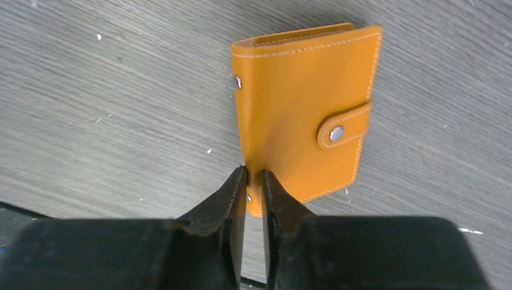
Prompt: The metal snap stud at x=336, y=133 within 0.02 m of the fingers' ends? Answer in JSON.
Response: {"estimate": false}

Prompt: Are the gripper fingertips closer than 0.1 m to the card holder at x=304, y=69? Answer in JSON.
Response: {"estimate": true}

